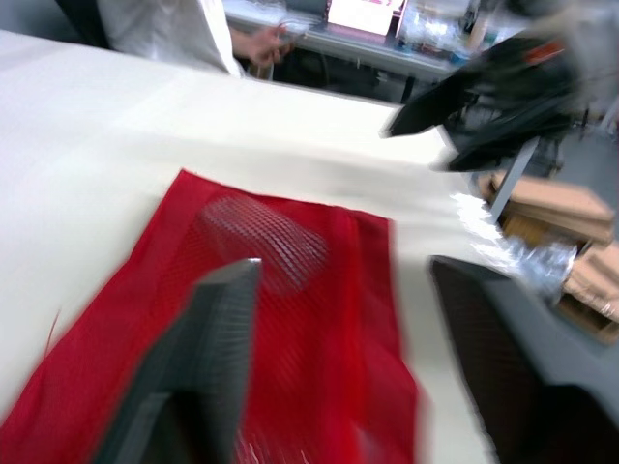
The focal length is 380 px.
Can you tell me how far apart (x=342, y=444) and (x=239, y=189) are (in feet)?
0.680

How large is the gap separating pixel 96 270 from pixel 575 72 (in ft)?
1.013

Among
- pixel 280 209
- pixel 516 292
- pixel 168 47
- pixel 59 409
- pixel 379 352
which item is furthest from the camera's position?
pixel 168 47

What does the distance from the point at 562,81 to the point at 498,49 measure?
4.9cm

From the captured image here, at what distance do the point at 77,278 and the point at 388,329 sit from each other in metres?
0.183

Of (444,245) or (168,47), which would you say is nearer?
(444,245)

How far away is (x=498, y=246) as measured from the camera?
0.332m

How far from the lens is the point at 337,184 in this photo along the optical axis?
1.189 feet

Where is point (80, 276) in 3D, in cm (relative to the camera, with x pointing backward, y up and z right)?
(-21.9, -2.4, -13.3)

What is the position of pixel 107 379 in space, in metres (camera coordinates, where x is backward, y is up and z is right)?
(-0.167, -0.063, -0.090)

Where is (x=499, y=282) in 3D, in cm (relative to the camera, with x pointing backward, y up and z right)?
(-7.7, -0.9, 3.8)

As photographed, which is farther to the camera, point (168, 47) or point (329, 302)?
point (168, 47)

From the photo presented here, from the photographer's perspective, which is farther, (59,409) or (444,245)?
(444,245)

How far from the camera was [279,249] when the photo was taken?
256mm

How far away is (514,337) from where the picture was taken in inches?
2.57

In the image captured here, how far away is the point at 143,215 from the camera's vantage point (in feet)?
0.900

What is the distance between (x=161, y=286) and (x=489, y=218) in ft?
0.981

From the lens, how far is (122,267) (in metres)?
0.229

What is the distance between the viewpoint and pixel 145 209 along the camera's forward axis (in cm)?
28.0

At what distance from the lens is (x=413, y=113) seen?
283 millimetres

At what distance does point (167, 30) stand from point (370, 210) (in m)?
0.771

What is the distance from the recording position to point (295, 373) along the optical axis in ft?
0.626

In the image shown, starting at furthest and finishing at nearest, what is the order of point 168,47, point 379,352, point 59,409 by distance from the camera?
1. point 168,47
2. point 379,352
3. point 59,409
